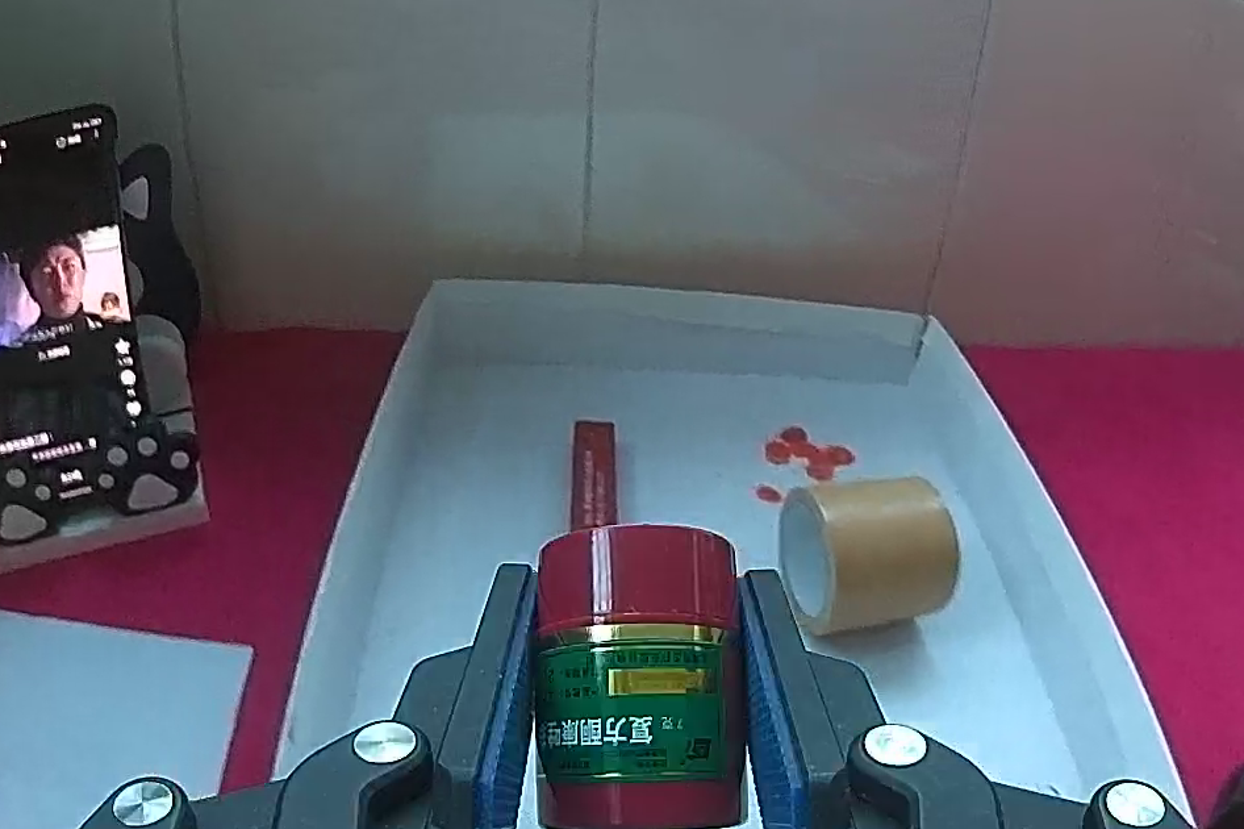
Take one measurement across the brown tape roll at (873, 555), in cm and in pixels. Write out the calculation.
True size ≈ 5.0 cm
Edges: (862, 480), (876, 628)
Apparent size = √((876 − 862)² + (628 − 480)²) = 149 px
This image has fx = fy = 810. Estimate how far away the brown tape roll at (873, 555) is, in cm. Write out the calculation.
Distance = focal length × true size ÷ apparent size = 810 × 5.0 ÷ 149 = 27.2 cm
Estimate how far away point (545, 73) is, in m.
0.34
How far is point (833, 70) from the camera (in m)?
0.36
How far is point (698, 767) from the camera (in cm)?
9.4
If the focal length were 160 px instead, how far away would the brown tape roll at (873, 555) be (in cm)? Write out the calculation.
Distance = focal length × true size ÷ apparent size = 160 × 5.0 ÷ 149 = 5.4 cm
